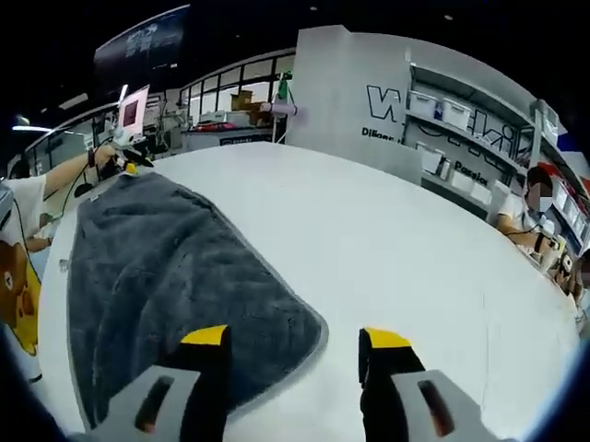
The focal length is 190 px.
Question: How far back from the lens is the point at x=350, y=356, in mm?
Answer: I'd say 150 millimetres.

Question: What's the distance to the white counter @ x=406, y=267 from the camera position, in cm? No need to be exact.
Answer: 26 centimetres from the camera.

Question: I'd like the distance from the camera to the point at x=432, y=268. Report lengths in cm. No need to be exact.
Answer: It's roughly 27 centimetres from the lens.

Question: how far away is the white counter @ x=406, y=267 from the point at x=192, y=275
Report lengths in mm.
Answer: Just about 294 millimetres.

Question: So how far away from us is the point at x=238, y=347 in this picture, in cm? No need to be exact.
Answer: Approximately 14 centimetres.

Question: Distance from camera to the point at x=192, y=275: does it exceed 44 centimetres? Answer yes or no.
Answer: No.

